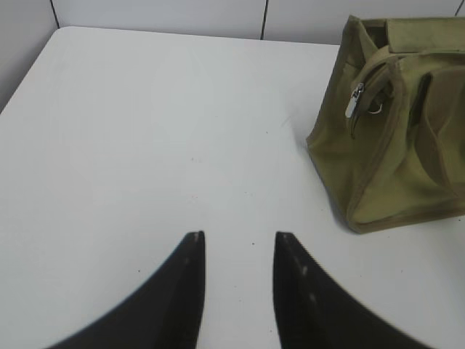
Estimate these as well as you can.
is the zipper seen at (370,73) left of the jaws No
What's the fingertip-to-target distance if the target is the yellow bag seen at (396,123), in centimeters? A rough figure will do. 28 cm
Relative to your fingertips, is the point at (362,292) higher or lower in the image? Lower
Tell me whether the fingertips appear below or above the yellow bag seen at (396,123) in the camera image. Below
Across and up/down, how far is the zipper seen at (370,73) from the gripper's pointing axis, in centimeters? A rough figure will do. Right by 13 cm, up by 3 cm
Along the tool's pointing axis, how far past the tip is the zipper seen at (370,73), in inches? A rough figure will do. 10 in
